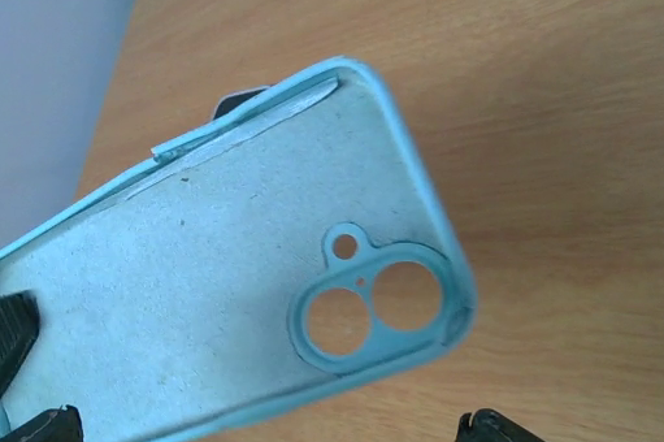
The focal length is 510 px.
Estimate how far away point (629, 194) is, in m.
0.208
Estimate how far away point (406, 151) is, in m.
0.112
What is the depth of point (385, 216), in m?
0.114
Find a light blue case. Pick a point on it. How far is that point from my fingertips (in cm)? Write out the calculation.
Where the fingertips would meet: pixel (269, 438), depth ≈ 9.5 cm
Light blue case: pixel (176, 281), depth ≈ 13.9 cm
Ahead = object depth - fingertip depth = 13.9 - 9.5 = 4.4 cm
Right of the fingertips ≈ -2.5 cm
Down from the fingertips ≈ -2.7 cm
Total distance = √(ahead² + right² + down²) = √(4.4² + (-2.5)² + (-2.7)²) = 5.7 cm
